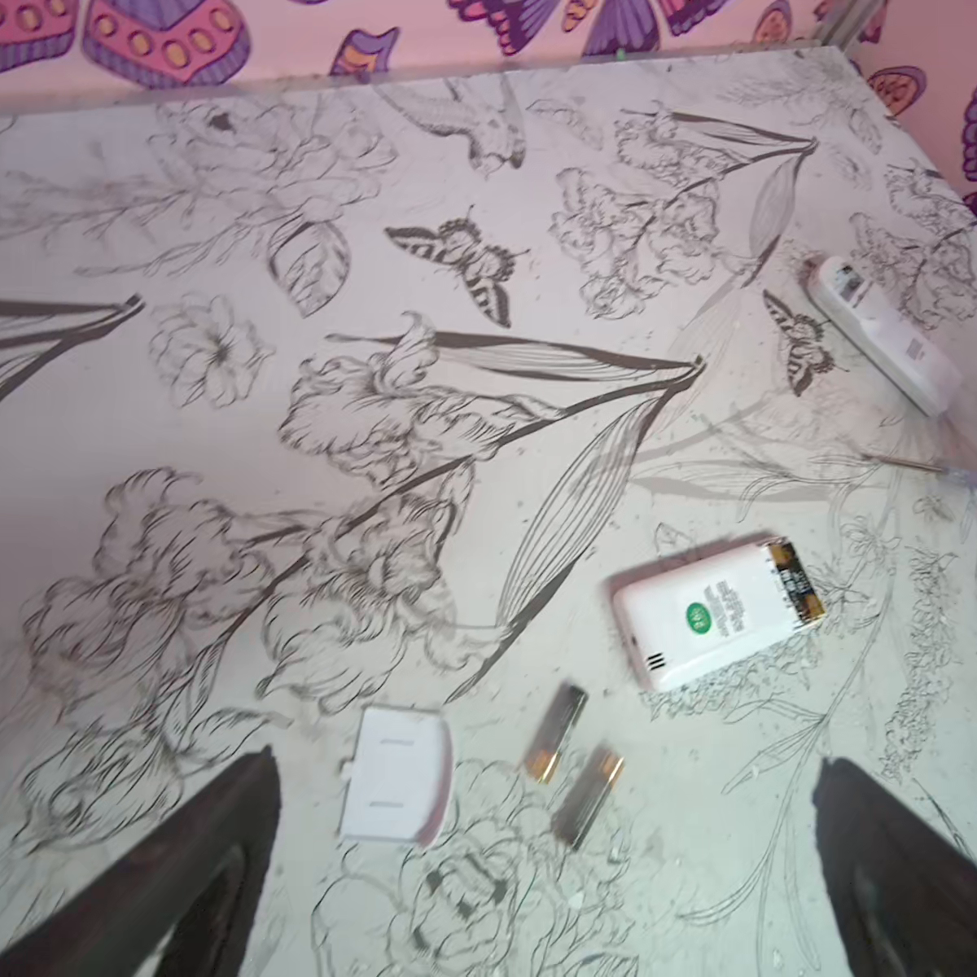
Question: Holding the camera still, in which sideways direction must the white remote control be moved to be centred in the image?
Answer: left

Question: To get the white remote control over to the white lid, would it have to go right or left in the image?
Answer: left

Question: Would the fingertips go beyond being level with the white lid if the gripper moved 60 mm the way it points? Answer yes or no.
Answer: no

